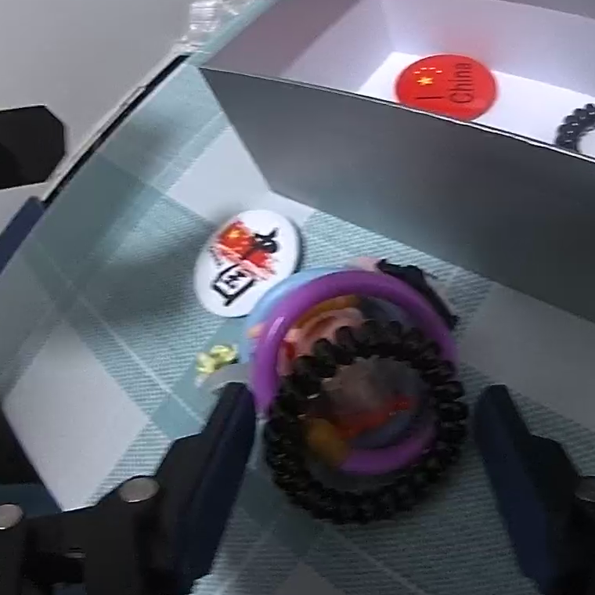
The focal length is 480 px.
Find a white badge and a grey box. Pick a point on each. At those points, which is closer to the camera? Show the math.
White badge: at (248, 261), depth ~ 16.3 cm
Grey box: at (436, 196), depth ~ 12.5 cm
Depths: 12.5 < 16.3
Closer to the camera: grey box
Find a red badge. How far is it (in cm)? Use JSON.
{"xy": [445, 81], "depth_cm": 18.7}
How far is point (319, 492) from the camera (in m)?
0.105
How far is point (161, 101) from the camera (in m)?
0.244
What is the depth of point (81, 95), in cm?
84.7
